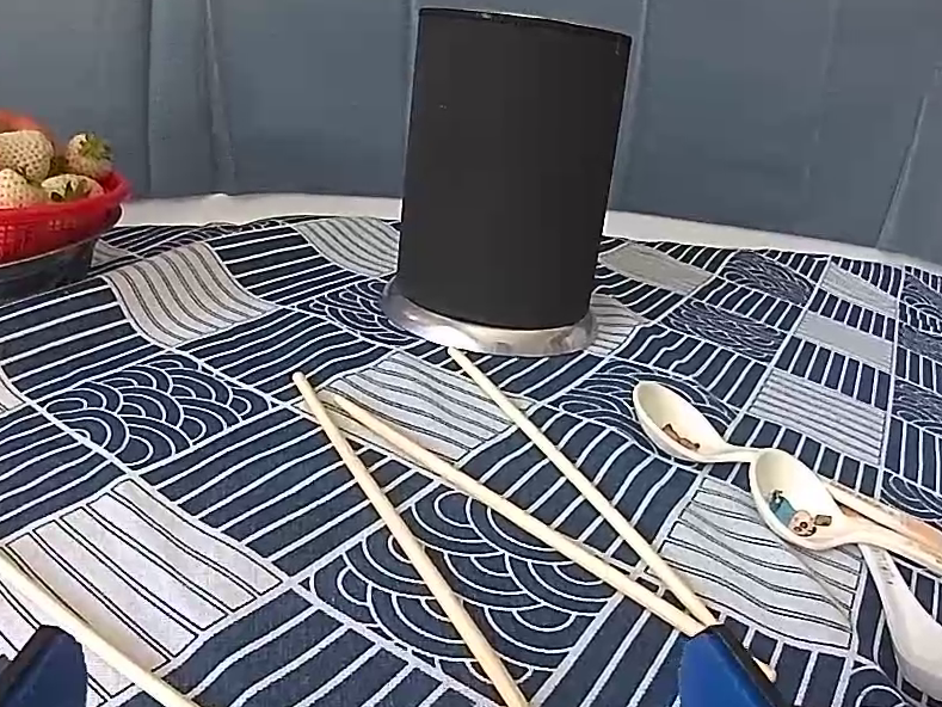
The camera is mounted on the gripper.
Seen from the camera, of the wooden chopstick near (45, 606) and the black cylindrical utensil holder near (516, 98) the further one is the black cylindrical utensil holder.
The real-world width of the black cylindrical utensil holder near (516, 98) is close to 10.0 cm.
